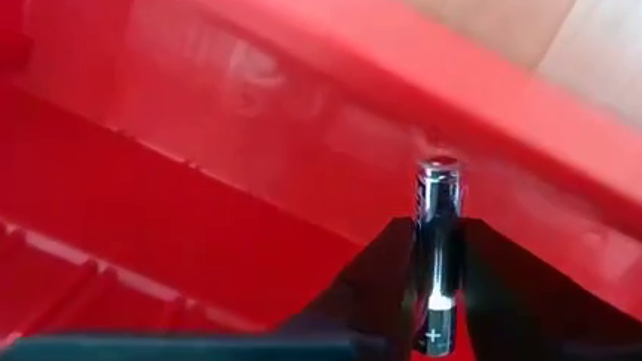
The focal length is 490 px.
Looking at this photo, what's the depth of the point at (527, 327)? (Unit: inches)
The camera is 2.4 inches from the point at (527, 327).
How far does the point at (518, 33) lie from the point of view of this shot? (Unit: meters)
Roughly 0.128 meters from the viewpoint.
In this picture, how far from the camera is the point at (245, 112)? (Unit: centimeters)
Depth: 15.6 centimeters.
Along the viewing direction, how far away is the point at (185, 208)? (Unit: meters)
Close to 0.153 meters.
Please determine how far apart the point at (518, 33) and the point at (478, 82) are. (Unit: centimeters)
Straight line: 1.8 centimeters.
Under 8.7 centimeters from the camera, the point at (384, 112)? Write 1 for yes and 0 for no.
0
